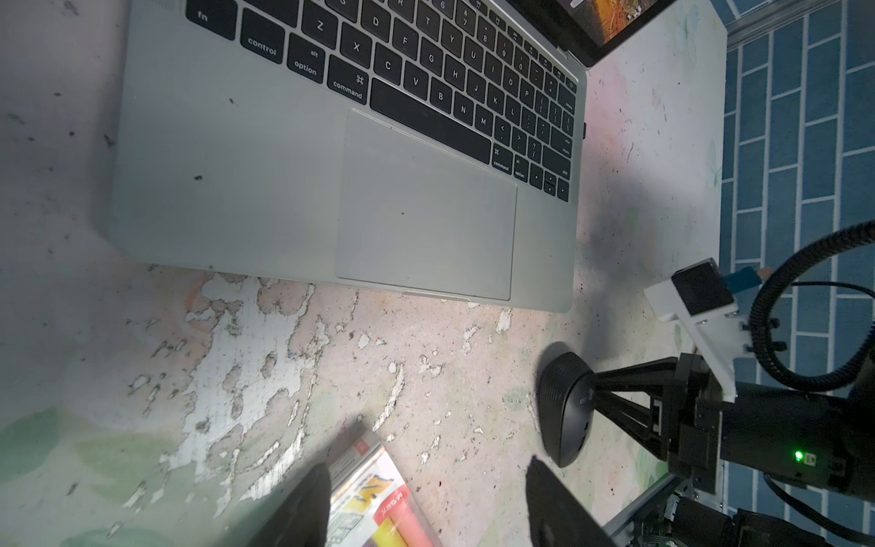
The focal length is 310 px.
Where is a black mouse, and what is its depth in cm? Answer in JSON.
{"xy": [566, 382], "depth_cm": 25.9}
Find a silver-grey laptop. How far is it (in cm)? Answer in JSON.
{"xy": [347, 141], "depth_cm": 15.9}
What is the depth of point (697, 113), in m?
0.483
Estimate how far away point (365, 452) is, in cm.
16.7
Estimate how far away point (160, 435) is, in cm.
12.7
